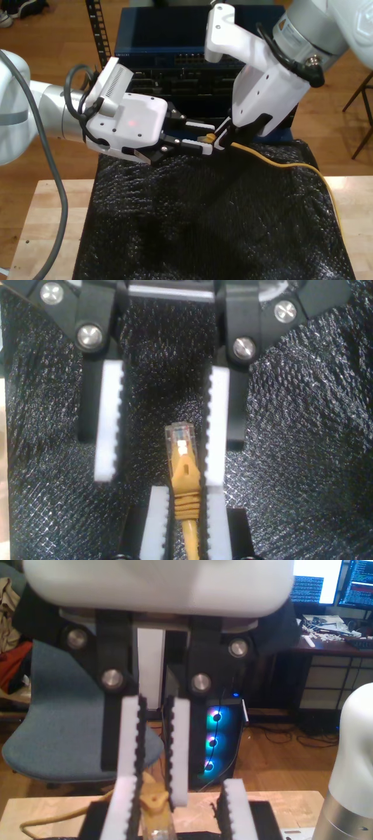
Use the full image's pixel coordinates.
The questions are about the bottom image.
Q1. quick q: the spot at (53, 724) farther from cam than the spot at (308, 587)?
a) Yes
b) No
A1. b

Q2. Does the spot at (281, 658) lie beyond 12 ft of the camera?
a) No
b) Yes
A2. a

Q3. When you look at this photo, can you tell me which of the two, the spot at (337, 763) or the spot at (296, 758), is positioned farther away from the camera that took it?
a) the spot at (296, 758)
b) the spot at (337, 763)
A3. a

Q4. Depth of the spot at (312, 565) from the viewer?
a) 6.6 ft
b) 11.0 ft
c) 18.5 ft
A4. a

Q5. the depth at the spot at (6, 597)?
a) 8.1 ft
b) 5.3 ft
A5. b

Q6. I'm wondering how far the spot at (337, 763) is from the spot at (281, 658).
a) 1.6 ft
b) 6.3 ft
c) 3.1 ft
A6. b

